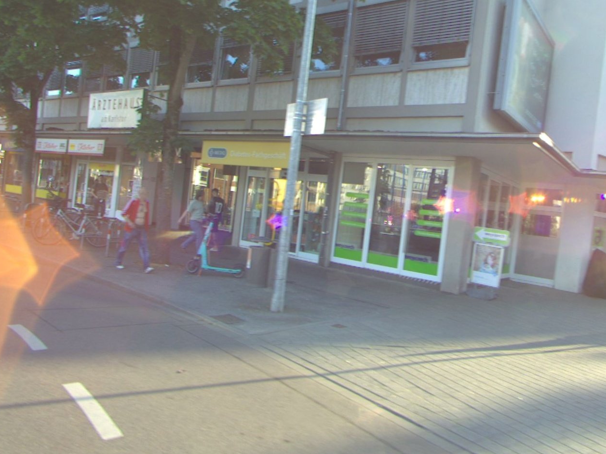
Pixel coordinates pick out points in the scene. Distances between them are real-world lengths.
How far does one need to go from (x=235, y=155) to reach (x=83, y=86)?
12463 mm

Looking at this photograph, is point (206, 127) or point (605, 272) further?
point (206, 127)

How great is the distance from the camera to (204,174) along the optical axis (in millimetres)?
18306

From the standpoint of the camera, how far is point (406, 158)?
11.6m

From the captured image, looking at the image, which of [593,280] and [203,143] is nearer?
[593,280]

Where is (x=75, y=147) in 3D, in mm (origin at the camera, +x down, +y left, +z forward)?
(-2883, 8505, 18715)

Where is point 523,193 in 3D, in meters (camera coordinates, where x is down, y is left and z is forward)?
(-0.97, -6.70, 13.93)

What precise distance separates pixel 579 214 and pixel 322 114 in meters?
9.64

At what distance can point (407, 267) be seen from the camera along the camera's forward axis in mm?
11438

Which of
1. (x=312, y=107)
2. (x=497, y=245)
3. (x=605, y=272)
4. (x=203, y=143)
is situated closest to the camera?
(x=312, y=107)

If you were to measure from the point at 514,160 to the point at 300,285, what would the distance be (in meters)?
5.36

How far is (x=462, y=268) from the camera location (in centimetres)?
1049

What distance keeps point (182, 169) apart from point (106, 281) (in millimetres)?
9787

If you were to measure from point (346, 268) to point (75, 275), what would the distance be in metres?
6.35

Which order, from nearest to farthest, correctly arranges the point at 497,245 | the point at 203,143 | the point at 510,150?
the point at 510,150, the point at 497,245, the point at 203,143

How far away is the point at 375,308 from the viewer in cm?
847

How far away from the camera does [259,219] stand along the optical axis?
15.8 meters

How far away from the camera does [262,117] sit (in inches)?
581

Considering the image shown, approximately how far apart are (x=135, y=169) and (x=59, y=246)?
735 cm

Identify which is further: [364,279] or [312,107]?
[364,279]

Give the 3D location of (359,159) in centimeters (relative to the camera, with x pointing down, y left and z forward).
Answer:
(-171, -151, 1241)

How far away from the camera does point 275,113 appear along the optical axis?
14.4m

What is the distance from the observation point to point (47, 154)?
20.1 metres
